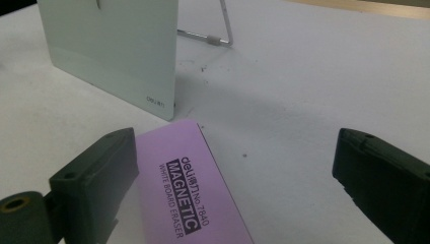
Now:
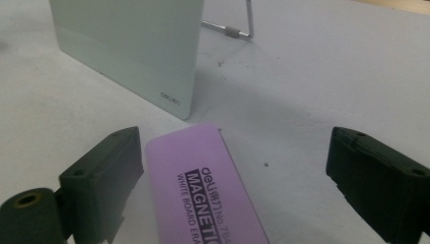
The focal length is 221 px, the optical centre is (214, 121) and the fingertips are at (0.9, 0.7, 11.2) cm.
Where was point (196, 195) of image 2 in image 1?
[176, 181]
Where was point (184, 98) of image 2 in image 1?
[167, 100]
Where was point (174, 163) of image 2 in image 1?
[157, 155]
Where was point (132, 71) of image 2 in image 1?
[119, 79]
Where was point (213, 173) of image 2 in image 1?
[192, 161]
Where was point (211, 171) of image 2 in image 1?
[190, 160]
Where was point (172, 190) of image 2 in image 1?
[156, 180]
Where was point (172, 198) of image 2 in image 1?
[154, 185]
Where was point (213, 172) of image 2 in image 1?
[192, 161]
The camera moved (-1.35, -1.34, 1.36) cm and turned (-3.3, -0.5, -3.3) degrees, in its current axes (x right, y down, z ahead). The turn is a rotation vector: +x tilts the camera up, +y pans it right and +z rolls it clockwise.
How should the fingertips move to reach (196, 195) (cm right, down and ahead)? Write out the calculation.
In image 1: (176, 181)
Lens distortion: small
Corrected for the turn = (176, 181) rotated by (3.3, 0.5, 3.3) degrees = (176, 165)
Disparity in y = 165 − 195 = -30 px
Pixels from centre = 165 − 121 = 44 px
Depth = (focal length × move down − pixels from centre × move ahead) / disparity = (221 × (-1.34) − 44 × 1.36) / (-30) = (-296.14 − 59.84) / (-30) = -355.98 / (-30) = 11.9 cm
Right of the camera = (x − centre x) × depth / focal length = (196 − 214) × 11.9 / 221 = -1.0 cm
Down from the camera = (y − centre y) × depth / focal length = (195 − 121) × 11.9 / 221 = 4.0 cm
From the fingertips = (right, down, depth) − fingertips = (-1.0, 4.0, 11.9) − (0.9, 0.7, 11.2) = (-1.9, 3.3, 0.7) cm
Would the fingertips close on that exact spot? no
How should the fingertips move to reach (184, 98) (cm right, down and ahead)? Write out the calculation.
In image 1: (167, 100)
Lens distortion: small, but the shift is too small to rely on once the turn is undone
Estimated depth ≈ 17.9 cm
Right of the camera = (x − centre x) × depth / focal length = (184 − 214) × 17.9 / 221 = -2.4 cm
Down from the camera = (y − centre y) × depth / focal length = (98 − 121) × 17.9 / 221 = -1.9 cm
From the fingertips = (right, down, depth) − fingertips = (-2.4, -1.9, 17.9) − (0.9, 0.7, 11.2) = (-3.3, -2.6, 6.7) cm
Would the fingertips close on that exact spot? no
